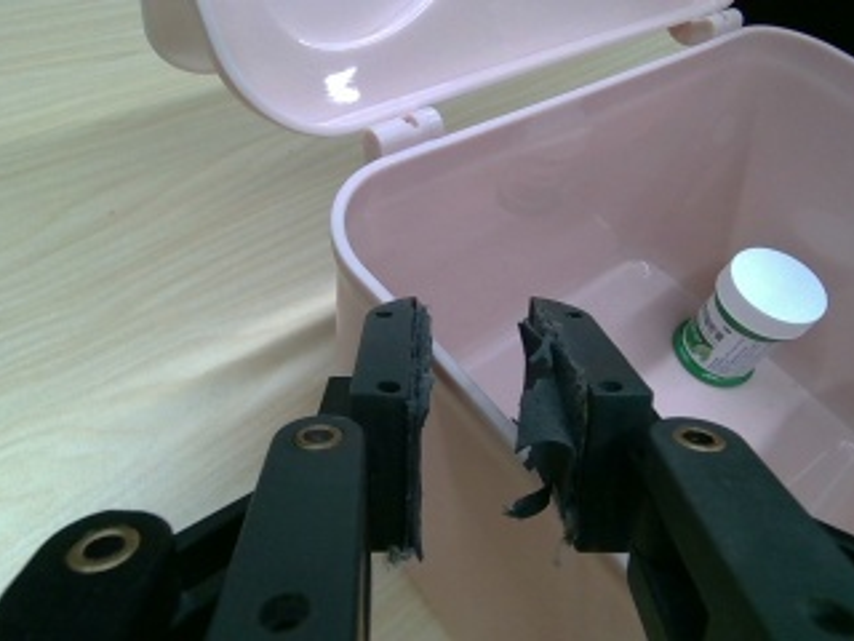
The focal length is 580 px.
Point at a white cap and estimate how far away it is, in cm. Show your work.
Pixel: (767, 287)
Edge pixels: (735, 257), (806, 329)
Size in the image = sqrt((806 - 735)**2 + (329 - 257)**2) = 101 px
Actual size ~ 3.9 cm
Depth = focal length * actual size / size in the image = 580 * 3.9 / 101 = 22.4 cm
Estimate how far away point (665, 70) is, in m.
0.199
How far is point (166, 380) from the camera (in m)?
0.232
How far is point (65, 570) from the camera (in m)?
0.055
